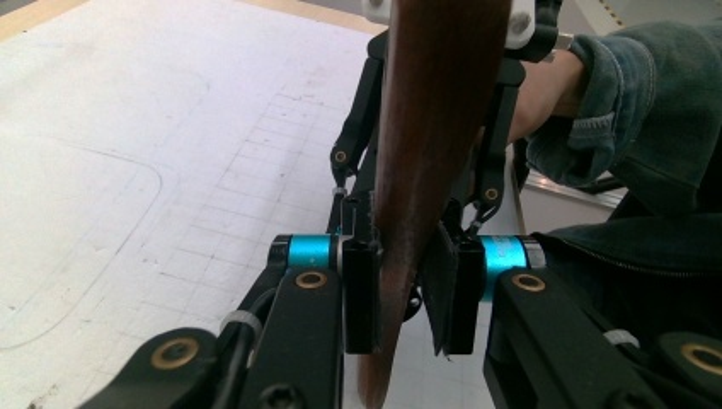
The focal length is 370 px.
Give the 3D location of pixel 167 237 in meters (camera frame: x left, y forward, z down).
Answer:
(0.128, 0.243, 0.022)

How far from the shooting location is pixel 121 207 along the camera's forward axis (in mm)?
253

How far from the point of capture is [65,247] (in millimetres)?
226

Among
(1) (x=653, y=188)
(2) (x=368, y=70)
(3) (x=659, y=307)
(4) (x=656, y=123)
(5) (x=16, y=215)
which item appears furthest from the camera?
(3) (x=659, y=307)

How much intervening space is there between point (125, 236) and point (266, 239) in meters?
0.09

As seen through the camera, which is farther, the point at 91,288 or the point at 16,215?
the point at 16,215

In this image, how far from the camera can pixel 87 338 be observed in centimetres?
19.5

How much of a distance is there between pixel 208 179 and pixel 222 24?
0.27 m

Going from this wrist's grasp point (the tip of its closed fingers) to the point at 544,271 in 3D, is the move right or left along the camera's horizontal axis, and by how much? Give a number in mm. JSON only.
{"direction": "right", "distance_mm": 28}

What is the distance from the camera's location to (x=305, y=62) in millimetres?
428

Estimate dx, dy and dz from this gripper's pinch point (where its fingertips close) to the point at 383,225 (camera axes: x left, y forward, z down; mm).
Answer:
(4, -28, -2)

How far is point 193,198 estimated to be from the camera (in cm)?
26.9

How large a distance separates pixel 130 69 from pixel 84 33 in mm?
87

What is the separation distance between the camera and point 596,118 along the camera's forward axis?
24.0cm

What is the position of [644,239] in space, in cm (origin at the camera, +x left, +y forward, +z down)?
(-26.3, 34.0, 3.3)

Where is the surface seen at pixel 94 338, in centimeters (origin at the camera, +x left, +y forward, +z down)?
(14.3, 19.6, 7.2)

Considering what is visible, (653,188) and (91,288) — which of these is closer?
(91,288)

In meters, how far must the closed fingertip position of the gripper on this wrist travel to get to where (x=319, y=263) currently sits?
0.04

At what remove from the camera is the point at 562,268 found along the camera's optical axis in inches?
15.62

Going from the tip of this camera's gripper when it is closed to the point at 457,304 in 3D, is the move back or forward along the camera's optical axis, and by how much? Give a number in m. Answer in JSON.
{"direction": "back", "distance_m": 0.033}

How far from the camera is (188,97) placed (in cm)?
34.6

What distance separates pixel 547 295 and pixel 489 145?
11.2cm

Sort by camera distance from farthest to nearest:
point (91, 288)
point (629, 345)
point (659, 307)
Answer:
1. point (659, 307)
2. point (91, 288)
3. point (629, 345)

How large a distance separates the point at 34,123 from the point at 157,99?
0.300 ft

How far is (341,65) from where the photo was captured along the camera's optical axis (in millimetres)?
438

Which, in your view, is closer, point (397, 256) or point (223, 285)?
point (397, 256)

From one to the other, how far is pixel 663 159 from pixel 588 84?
0.302ft
